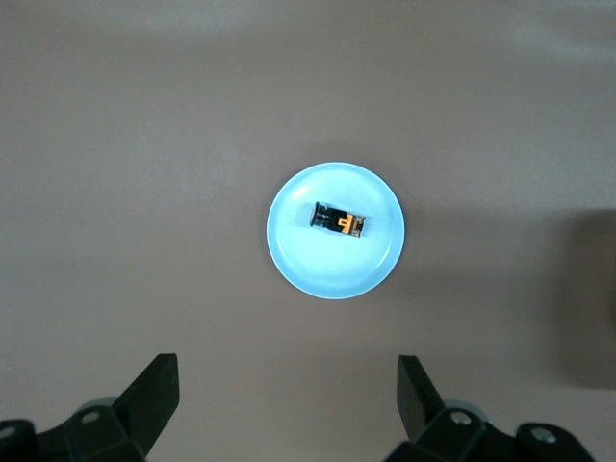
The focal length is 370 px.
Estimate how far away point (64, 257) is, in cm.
54.4
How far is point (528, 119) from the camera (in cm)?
49.7
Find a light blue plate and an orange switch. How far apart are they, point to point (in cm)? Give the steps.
Light blue plate: at (332, 270), depth: about 52.6 cm
Orange switch: at (339, 219), depth: about 48.3 cm
Difference across the image: about 7.0 cm
Depth difference = 52.6 - 48.3 = 4.3 cm
Straight-line distance = sqrt(difference across the image^2 + depth difference^2) = sqrt(7.0^2 + 4.3^2) = 8.2 cm
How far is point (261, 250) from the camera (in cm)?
53.1
